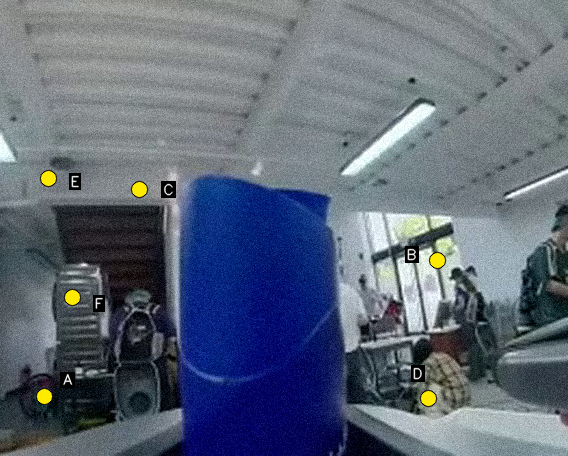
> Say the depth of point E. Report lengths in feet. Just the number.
10.0
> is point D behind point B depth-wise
No.
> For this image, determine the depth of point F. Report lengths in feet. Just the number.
10.2
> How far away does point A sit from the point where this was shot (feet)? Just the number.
10.6
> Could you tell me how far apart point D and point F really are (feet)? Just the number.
12.9
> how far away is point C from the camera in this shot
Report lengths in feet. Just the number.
11.3
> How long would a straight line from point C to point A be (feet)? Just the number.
9.7
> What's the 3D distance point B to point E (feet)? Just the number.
18.8
